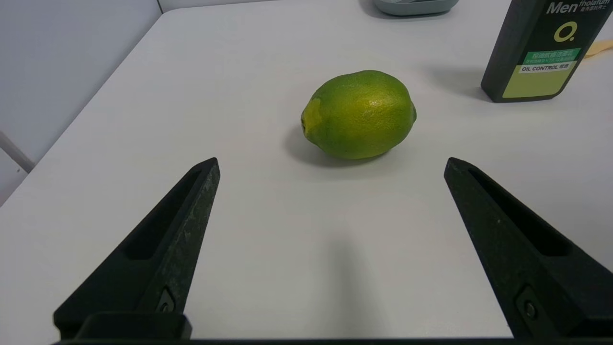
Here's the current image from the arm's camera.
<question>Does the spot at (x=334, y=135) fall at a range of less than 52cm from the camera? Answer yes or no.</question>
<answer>yes</answer>
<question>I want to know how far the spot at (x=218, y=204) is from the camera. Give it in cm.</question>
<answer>22.9</answer>
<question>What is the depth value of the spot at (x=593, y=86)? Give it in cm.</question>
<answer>29.9</answer>
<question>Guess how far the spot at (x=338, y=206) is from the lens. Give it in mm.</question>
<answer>220</answer>
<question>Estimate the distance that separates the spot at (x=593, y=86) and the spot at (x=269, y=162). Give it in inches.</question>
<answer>12.7</answer>
